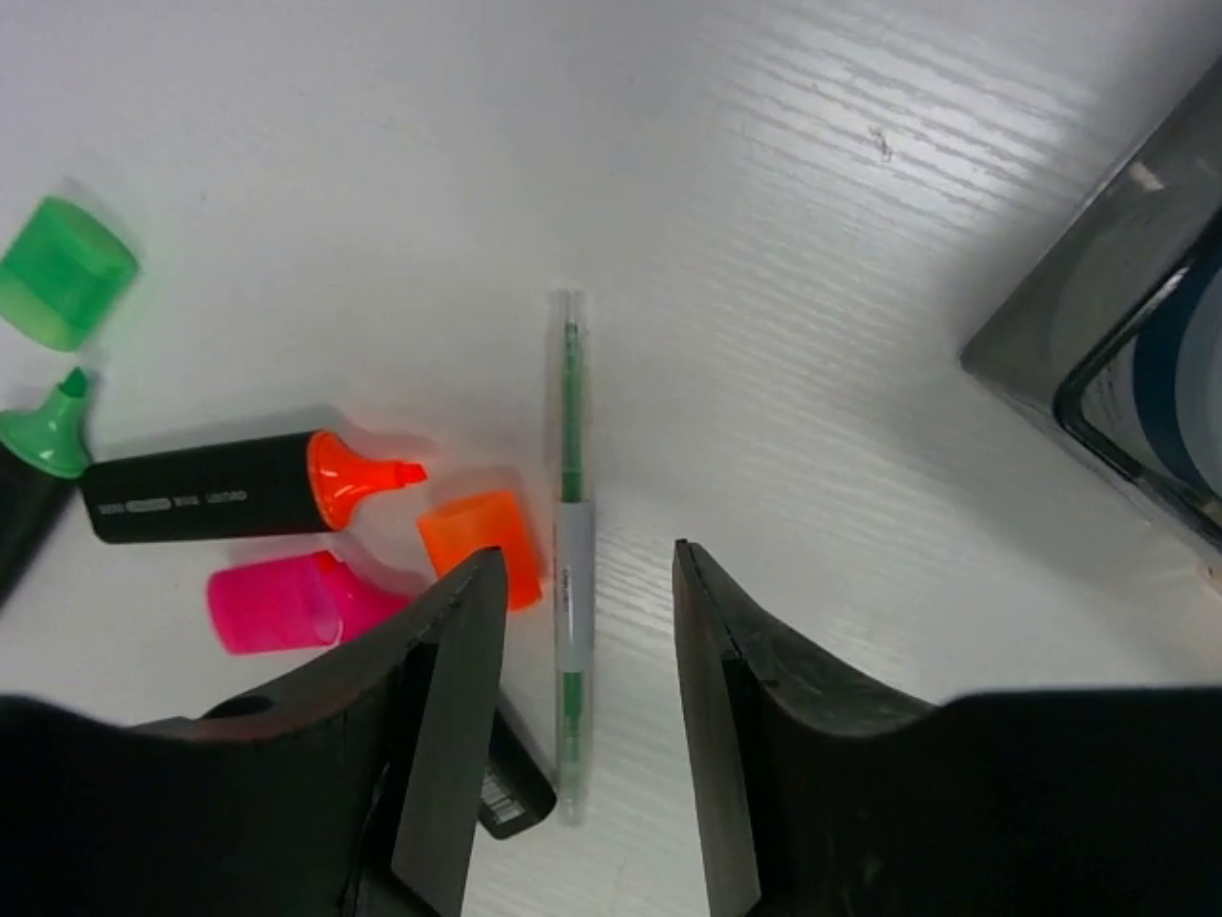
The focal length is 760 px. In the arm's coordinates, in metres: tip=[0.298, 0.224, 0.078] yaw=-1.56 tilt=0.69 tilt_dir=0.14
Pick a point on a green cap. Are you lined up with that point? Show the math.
Green cap: at (65, 268)
Going straight down, the gripper lands at: (618, 499)
Gap right in the image ≈ -0.138 m
Gap up in the image ≈ 0.062 m
Image right, in the arm's axes = (cos(yaw), sin(yaw)) = (cos(-1.56), sin(-1.56)) = (0.011, -1.000)
Image up, in the arm's axes = (-sin(yaw), cos(yaw)) = (1.000, 0.011)
Move = gap right · image right + gap up · image up = -0.138 · (0.011, -1.000) + 0.062 · (1.000, 0.011) = (0.060, 0.139) m
New position = tip + move = (0.298, 0.224) + (0.060, 0.139) = (0.358, 0.363) m
Length of the move = √(0.060² + 0.139²) = 0.151 m
Lined up (within 0.02 m)? 0.151 ≥ 0.02, so no
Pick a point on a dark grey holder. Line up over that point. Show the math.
Dark grey holder: at (1072, 319)
Going straight down, the gripper lands at: (618, 499)
Gap right in the image ≈ 0.097 m
Gap up in the image ≈ 0.045 m
Image right, in the arm's axes = (cos(yaw), sin(yaw)) = (cos(-1.56), sin(-1.56)) = (0.011, -1.000)
Image up, in the arm's axes = (-sin(yaw), cos(yaw)) = (1.000, 0.011)
Move = gap right · image right + gap up · image up = 0.097 · (0.011, -1.000) + 0.045 · (1.000, 0.011) = (0.046, -0.097) m
New position = tip + move = (0.298, 0.224) + (0.046, -0.097) = (0.344, 0.127) m
Length of the move = √(0.046² + (-0.097)²) = 0.107 m
Lined up before the move (within 0.02 m)? 0.107 ≥ 0.02, so no
